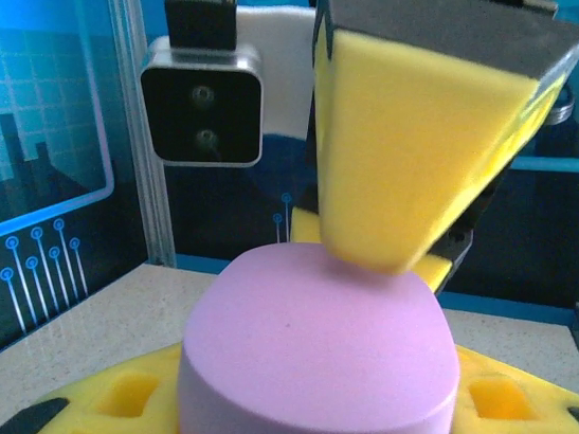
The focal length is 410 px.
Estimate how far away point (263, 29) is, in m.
0.143
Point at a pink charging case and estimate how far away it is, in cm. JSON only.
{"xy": [320, 360], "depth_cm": 5.1}
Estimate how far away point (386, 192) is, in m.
0.066
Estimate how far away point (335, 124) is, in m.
0.067
